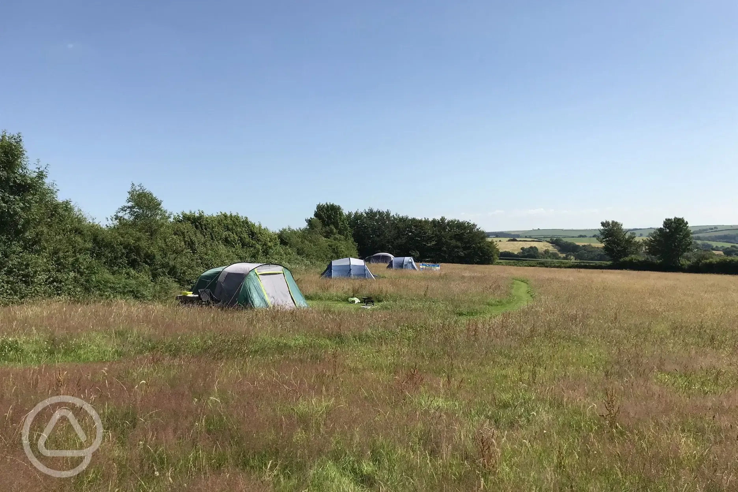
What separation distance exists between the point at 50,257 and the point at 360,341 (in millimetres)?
12130

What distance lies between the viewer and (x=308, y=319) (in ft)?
37.3

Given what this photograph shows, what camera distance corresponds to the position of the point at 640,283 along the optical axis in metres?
29.6

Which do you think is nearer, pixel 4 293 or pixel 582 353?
pixel 582 353

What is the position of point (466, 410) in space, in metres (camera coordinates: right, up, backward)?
(1.27, -2.16, -5.32)

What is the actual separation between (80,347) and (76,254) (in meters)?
9.05

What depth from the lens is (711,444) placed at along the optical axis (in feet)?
14.4

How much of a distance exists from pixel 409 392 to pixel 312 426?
175 centimetres

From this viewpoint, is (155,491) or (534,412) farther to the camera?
(534,412)

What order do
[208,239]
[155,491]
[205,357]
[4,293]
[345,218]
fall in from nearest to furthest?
[155,491] < [205,357] < [4,293] < [208,239] < [345,218]

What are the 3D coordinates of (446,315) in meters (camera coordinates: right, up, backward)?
(2.70, -2.42, -14.15)

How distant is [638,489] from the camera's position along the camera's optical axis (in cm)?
359

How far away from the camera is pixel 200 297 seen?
1450 centimetres

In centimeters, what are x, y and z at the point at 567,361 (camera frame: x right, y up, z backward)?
(394, -228, -805)

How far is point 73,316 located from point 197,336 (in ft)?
11.8

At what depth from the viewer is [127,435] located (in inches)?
169

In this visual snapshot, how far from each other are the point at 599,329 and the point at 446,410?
322 inches

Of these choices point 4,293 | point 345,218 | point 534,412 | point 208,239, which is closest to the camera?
point 534,412

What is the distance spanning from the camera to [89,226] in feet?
54.3

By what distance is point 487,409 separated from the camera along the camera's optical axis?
17.7 ft

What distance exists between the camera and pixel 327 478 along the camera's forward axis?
12.1 feet

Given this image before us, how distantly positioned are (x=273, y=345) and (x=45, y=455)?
5.10 m

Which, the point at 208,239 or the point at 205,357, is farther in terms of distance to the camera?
the point at 208,239
